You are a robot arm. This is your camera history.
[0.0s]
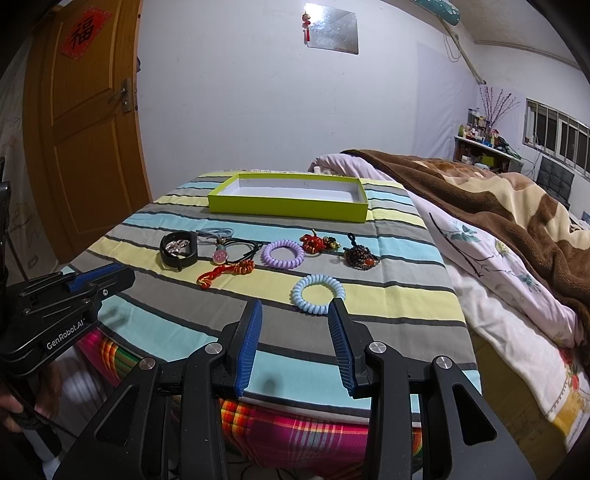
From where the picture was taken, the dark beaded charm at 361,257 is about 10.5 in away.
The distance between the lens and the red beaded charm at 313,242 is 11.5 in.
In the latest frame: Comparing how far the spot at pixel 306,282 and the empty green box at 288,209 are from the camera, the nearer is the spot at pixel 306,282.
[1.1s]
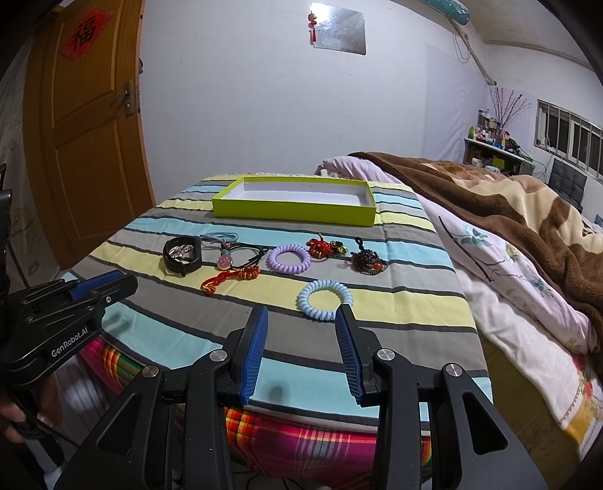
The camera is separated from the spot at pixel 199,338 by 7.2 in.
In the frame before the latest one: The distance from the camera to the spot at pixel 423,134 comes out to 63.8 in.
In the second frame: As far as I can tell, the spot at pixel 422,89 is 53.2 in from the camera.
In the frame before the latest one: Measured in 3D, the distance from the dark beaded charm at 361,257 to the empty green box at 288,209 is 6.1 in.
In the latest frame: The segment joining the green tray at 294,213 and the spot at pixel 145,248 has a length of 9.9 in.
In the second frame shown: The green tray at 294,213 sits 14.4 in from the camera.
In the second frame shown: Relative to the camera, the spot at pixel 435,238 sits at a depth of 13.0 in.
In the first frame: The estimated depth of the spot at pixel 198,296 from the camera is 8.8 in.
